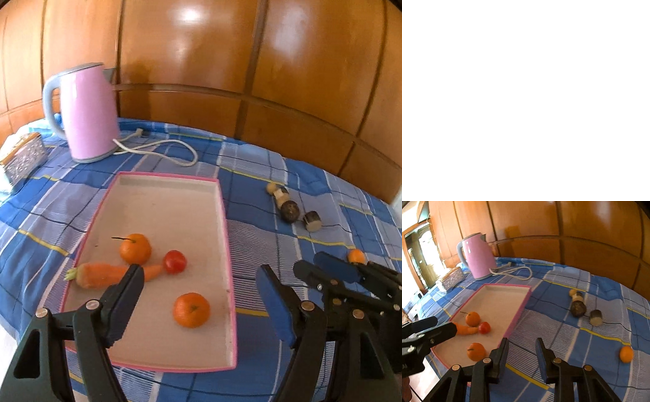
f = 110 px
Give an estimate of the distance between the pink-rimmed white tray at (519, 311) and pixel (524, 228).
~43.1 cm.
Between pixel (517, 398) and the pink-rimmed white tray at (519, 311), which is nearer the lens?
Pixel (517, 398).
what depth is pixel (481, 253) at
~43.5 cm.
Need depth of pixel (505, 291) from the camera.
~36.0 cm.
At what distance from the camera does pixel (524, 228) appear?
~43.3 cm.
